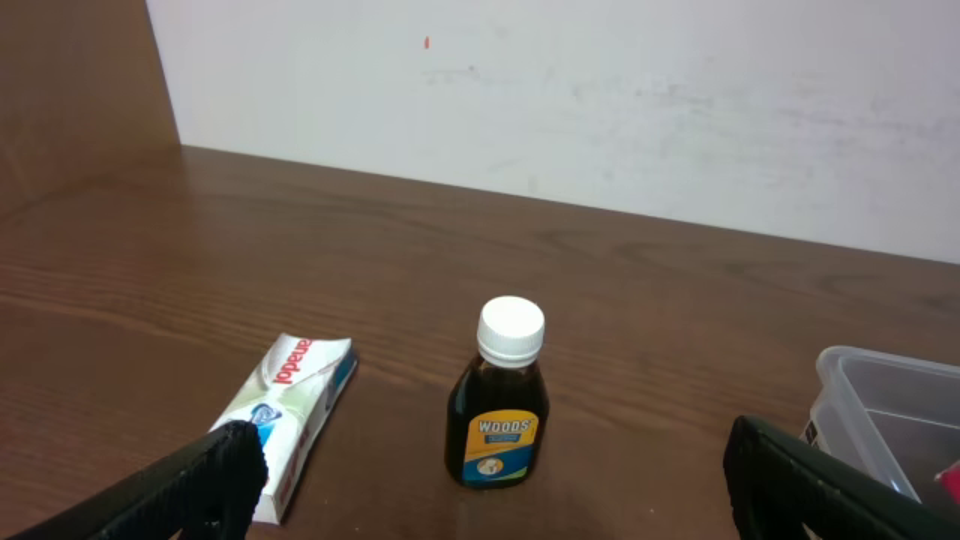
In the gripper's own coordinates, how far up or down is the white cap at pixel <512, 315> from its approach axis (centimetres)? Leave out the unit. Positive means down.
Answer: 4.3
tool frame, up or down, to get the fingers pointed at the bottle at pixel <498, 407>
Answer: down
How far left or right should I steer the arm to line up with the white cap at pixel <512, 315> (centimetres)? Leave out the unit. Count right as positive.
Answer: 1.3
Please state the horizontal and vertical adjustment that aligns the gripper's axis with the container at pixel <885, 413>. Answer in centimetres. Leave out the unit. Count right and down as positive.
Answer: (20.7, 10.3)
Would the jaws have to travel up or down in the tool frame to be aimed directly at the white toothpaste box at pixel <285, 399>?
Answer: down
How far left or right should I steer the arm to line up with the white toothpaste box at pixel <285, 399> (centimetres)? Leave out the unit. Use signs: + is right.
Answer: -11.0
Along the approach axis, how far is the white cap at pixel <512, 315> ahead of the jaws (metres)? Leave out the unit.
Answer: 0.119
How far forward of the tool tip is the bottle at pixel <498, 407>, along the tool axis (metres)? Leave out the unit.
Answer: 0.109
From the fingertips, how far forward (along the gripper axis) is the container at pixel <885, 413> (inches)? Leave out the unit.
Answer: 4.8
